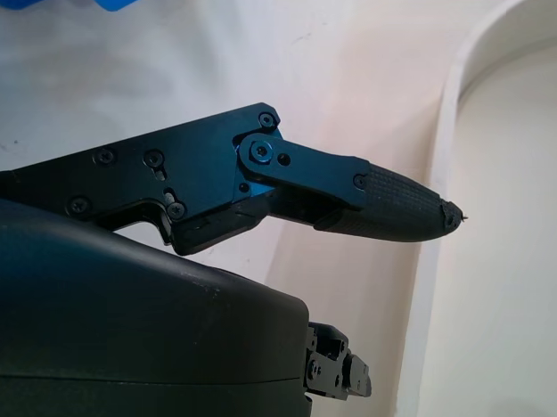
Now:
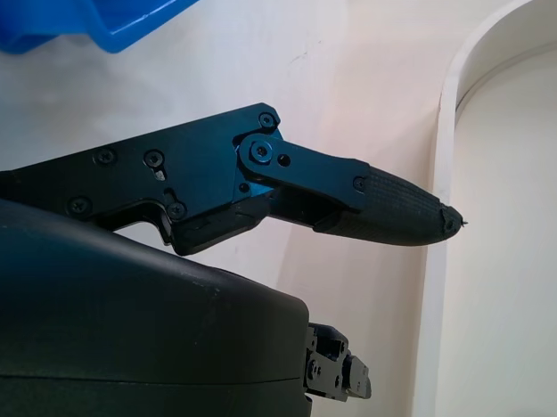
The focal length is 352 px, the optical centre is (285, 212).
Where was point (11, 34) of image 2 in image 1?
out of view
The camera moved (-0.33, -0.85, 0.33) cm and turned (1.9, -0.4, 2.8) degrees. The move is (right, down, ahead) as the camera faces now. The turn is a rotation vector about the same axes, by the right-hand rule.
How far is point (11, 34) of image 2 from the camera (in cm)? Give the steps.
Match in image 1: out of view, so can't triangulate
Depth by eye ≈ 16.8 cm
